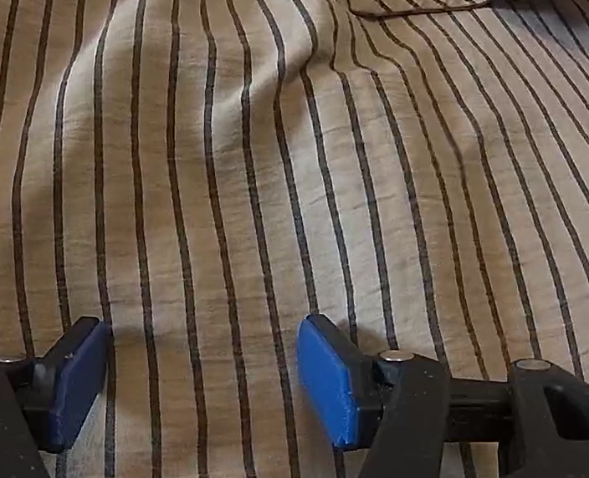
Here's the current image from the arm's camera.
The surface at [588, 208] and the surface at [130, 208] are 13.7 cm apart.
The camera sees the surface at [130, 208] at a depth of 16.1 cm.
From the camera's viewpoint, the closer of the surface at [61, 198] and the surface at [12, 459] is the surface at [12, 459].
Along the camera's viewing axis, the surface at [182, 241] is 16.0 cm out.
Looking through the camera, the surface at [268, 265] is about 16.0 cm away.
Of the surface at [588, 208] and the surface at [151, 383], the camera is closer to the surface at [151, 383].
The surface at [151, 383] lies at a distance from the surface at [268, 265] of about 4.2 cm.
